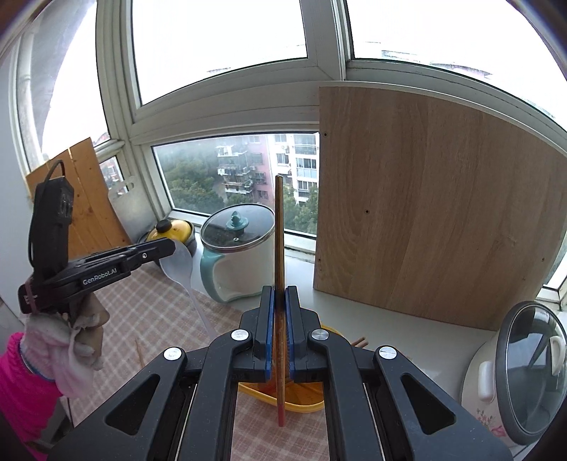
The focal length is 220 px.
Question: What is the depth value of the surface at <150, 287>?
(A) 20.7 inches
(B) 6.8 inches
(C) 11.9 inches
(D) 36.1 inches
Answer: (A)

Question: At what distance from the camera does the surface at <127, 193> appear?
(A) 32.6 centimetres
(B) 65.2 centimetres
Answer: (B)

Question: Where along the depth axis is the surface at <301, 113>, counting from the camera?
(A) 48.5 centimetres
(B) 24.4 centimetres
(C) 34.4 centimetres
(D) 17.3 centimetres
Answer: (C)

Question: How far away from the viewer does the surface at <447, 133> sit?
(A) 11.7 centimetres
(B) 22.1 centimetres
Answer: (B)

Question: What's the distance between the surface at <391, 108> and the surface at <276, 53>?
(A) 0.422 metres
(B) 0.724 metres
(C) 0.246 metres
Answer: (C)

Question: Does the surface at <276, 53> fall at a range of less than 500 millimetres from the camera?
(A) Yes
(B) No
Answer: (A)

